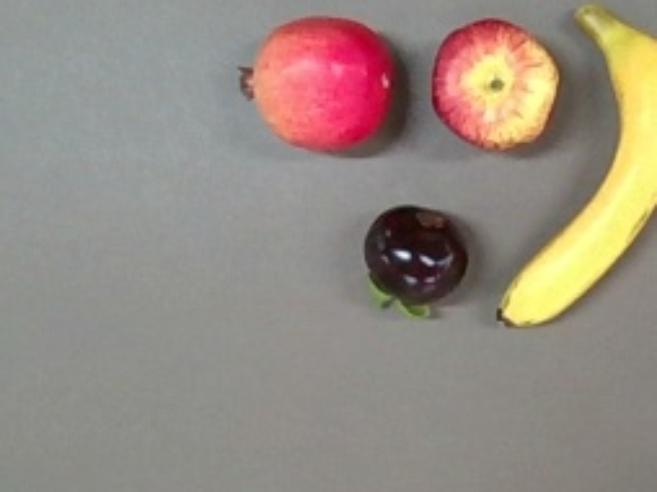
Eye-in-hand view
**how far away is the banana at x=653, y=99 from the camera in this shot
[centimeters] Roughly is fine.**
about 57 cm

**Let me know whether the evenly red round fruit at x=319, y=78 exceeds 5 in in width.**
no

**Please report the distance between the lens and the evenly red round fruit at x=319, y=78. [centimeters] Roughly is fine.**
about 54 cm

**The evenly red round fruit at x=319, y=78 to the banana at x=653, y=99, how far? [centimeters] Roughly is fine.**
about 19 cm

